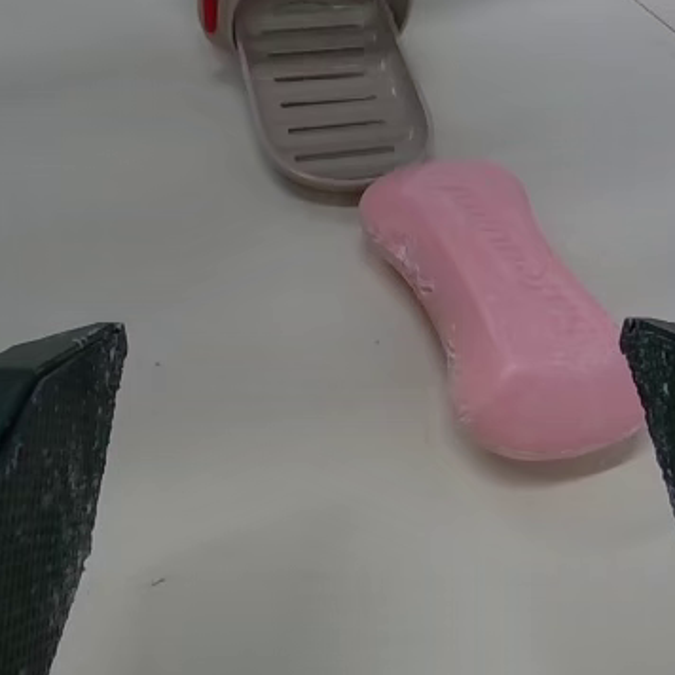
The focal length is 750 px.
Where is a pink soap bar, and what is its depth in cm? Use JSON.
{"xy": [541, 382], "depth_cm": 16.4}
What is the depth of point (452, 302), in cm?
18.2
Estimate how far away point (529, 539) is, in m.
0.160
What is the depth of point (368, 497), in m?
0.169
